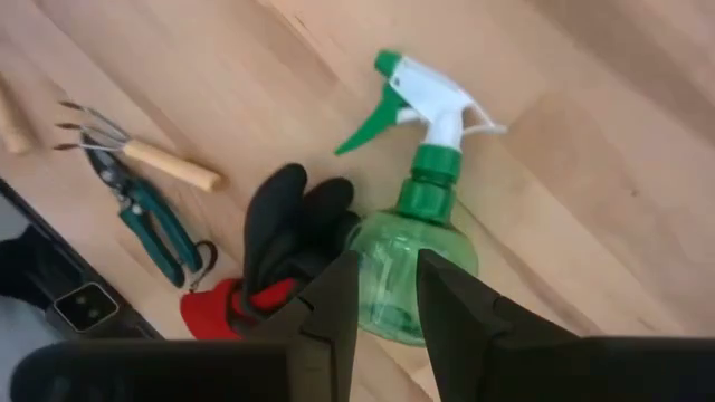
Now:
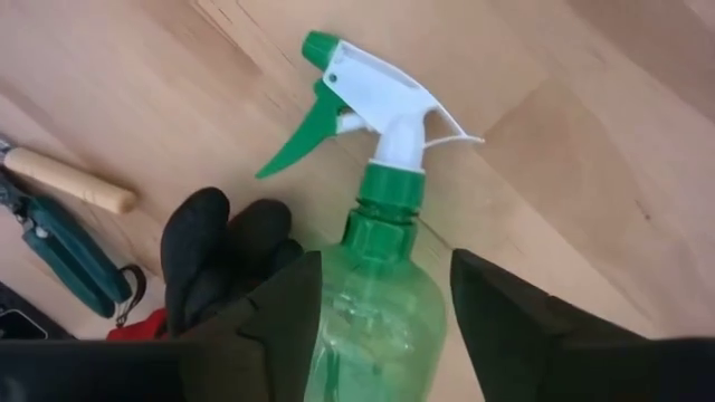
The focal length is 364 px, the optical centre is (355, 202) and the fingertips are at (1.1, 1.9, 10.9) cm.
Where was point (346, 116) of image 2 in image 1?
[405, 110]
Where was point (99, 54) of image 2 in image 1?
[210, 63]
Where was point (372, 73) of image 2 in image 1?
[426, 79]
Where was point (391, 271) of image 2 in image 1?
[436, 222]
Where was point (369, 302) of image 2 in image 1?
[419, 241]
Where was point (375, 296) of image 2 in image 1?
[424, 238]
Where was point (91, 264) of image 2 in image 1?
[174, 237]
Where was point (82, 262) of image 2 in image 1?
[167, 236]
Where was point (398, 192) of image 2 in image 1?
[443, 162]
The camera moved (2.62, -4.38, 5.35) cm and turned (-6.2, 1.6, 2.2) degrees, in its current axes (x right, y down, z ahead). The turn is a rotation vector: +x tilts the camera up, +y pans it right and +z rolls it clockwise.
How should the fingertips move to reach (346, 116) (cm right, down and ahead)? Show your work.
Match in image 1: (405, 110)
Lens distortion: small
Without the rotation = (405, 110) rotated by (6.2, -1.6, -2.2) degrees = (392, 65)
Parallax in y = 65 - 116 = -51 px
Pixels from centre = 65 - 202 = -137 px
Depth = (focal length * move down - pixels from centre * move ahead) / parallax = (364 * (-4.38) - (-137) * 5.35) / (-51) = (-1594.32 - (-732.95)) / (-51) = -861.37 / (-51) = 16.9 cm
Right of the camera = (x - centre x) * depth / focal length = (346 - 355) * 16.9 / 364 = -0.4 cm
Down from the camera = (y - centre y) * depth / focal length = (116 - 202) * 16.9 / 364 = -4.0 cm
Offset = (right, down, depth) - fingertips = (-0.4, -4.0, 16.9) - (1.1, 1.9, 10.9) = (-1.5, -5.9, 6.0) cm
If I closed now, would that point be between the fingertips? no
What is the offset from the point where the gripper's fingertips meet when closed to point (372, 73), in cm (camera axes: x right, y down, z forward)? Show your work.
Match in image 1: (426, 79)
Lens distortion: small
Without the rotation = (426, 79) rotated by (6.2, -1.6, -2.2) degrees = (413, 31)
Parallax in y = 31 - 73 = -42 px
Pixels from centre = 31 - 202 = -171 px
Depth = (focal length * move down - pixels from centre * move ahead) / parallax = (364 * (-4.38) - (-171) * 5.35) / (-42) = (-1594.32 - (-914.85)) / (-42) = -679.47 / (-42) = 16.2 cm
Right of the camera = (x - centre x) * depth / focal length = (372 - 355) * 16.2 / 364 = 0.8 cm
Down from the camera = (y - centre y) * depth / focal length = (73 - 202) * 16.2 / 364 = -5.7 cm
Offset = (right, down, depth) - fingertips = (0.8, -5.7, 16.2) - (1.1, 1.9, 10.9) = (-0.3, -7.6, 5.3) cm
If I closed now, would that point be between the fingertips? no
